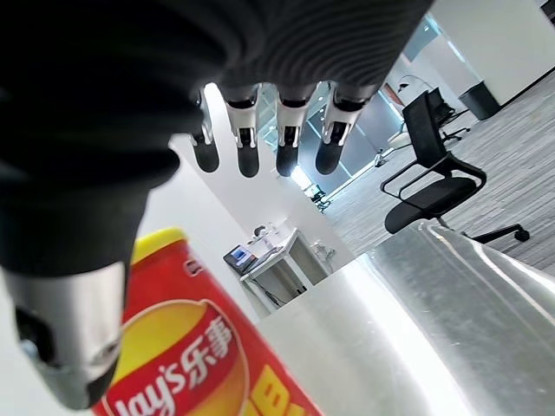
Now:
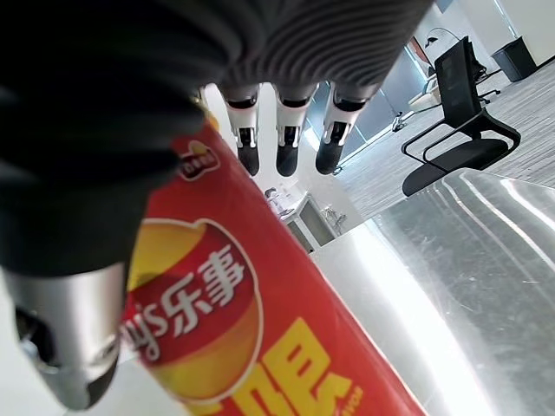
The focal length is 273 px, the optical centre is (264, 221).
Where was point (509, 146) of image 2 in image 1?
[477, 184]
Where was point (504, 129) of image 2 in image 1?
[470, 169]
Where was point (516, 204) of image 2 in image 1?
[453, 262]
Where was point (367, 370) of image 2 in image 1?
out of view
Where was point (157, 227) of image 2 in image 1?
hidden
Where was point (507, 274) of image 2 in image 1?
[440, 330]
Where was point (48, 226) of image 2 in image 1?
on the gripper
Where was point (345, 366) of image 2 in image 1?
out of view
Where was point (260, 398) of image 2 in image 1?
out of view
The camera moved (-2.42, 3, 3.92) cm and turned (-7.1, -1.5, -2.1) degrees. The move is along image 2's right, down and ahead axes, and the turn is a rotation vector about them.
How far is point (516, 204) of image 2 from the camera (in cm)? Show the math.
Same point in image 1: (453, 262)
Lens distortion: small
Corrected for the turn = (453, 262) rotated by (7.1, 1.5, 2.1) degrees = (460, 235)
Parallax in x = 460 - 516 = -56 px
Pixels from centre = 460 - 264 = 196 px
Depth = (focal length × move right - pixels from centre × move ahead) / parallax = (273 × (-2.42) - 196 × 3.92) / (-56) = (-660.66 - 768.32) / (-56) = -1428.98 / (-56) = 25.5 cm
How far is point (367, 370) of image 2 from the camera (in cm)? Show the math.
Same point in image 1: out of view, so can't triangulate
Depth ≈ 7.4 cm
